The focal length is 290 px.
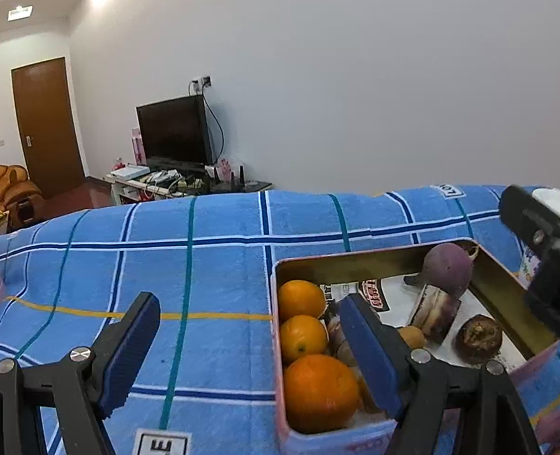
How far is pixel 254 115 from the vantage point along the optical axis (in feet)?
4.933

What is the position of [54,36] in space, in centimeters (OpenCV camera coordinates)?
(-327.7, -289.3, 252.2)

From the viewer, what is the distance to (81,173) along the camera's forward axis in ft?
11.857

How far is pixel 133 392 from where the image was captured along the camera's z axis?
15.8 cm

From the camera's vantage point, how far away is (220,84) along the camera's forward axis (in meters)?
1.548

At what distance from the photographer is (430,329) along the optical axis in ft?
0.599

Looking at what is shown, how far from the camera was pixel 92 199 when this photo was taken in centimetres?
305.9

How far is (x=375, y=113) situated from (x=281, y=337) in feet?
3.875

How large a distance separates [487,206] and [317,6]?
48.41 inches

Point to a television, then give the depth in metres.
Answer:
(174, 133), 1.751 metres

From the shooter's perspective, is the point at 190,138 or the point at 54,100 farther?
the point at 54,100

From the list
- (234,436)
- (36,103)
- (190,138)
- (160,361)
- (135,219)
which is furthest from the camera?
(36,103)

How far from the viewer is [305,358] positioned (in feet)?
0.493

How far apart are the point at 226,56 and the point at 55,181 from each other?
3567 millimetres

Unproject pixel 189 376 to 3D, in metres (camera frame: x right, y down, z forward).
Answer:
(-0.061, 0.106, 0.175)

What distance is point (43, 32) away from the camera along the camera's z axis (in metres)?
2.344

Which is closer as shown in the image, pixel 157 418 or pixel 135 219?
pixel 157 418

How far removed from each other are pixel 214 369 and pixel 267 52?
1.487 m
